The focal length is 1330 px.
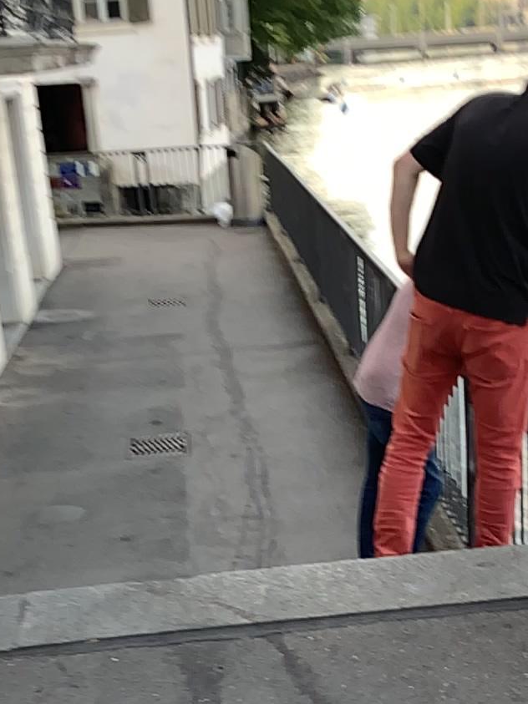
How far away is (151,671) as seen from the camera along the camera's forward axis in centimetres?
287

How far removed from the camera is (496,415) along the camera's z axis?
410 cm

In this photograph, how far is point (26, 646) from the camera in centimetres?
302

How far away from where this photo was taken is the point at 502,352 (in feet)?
13.3

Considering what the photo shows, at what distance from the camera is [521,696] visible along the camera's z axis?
2641 mm

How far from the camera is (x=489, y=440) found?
4.12 m

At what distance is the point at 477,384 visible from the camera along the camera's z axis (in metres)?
4.09

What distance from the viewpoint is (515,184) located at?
388cm

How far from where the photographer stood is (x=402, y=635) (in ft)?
9.66
